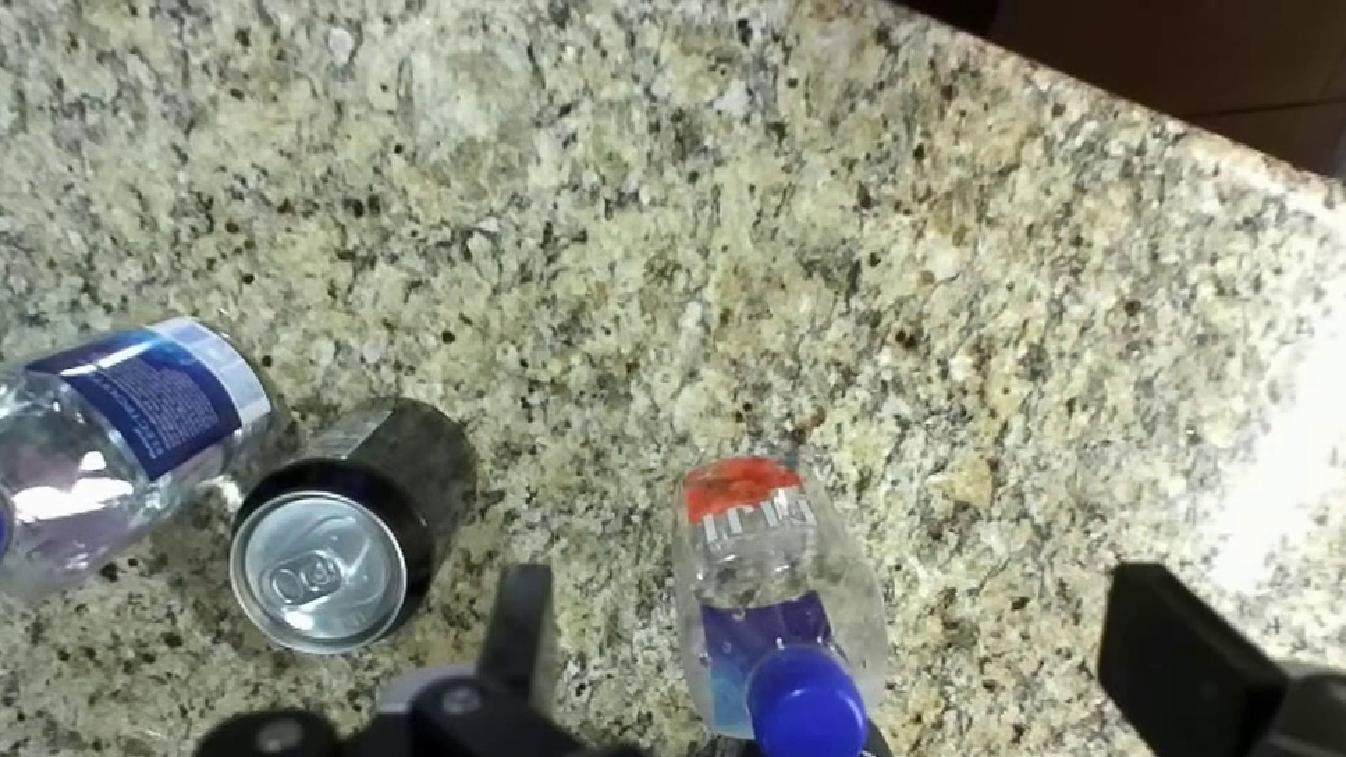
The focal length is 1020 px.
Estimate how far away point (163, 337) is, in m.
0.364
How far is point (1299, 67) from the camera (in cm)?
49.9
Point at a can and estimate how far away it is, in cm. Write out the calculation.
Location: (351, 516)
Endpoints: (292, 460), (425, 593)
Apparent size = sqrt((425 - 292)**2 + (593 - 460)**2) = 188 px
True size ~ 5.8 cm
Distance = focal length * true size / apparent size = 1020 * 5.8 / 188 = 31.5 cm
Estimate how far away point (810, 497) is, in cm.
36.1
